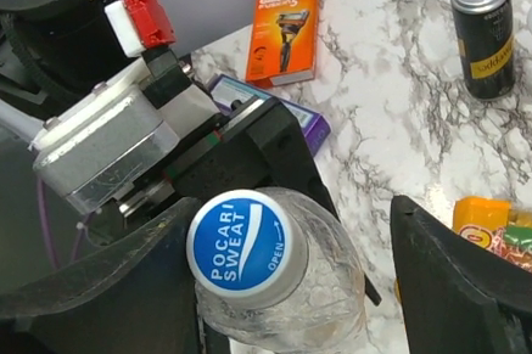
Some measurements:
camera frame: the location of the bottle at 275,264 relative to the white cap at 247,251, as left/right, up/down, forward/back distances? Measure in cm.

0.7 cm to the right, 0.3 cm down, 0.0 cm forward

Does the white cap at 247,251 measure less than 8 cm in width? Yes or no?

Yes

